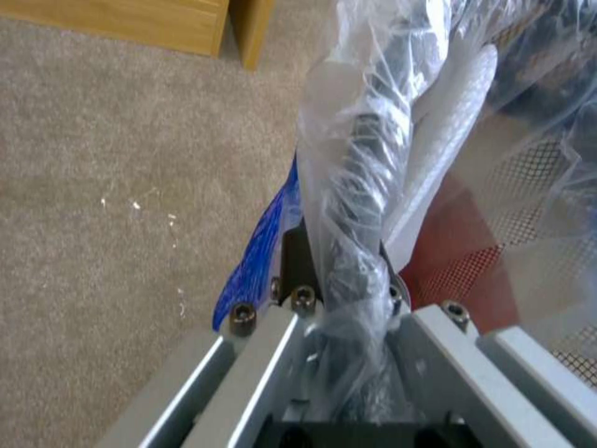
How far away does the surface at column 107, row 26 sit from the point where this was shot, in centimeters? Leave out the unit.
53.6
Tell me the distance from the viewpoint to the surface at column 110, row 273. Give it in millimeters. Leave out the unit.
389
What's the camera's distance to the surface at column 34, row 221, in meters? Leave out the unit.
0.378
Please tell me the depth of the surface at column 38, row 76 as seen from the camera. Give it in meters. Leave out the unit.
0.459
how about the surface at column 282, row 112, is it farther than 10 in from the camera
Yep.
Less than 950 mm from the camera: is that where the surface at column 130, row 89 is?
Yep.
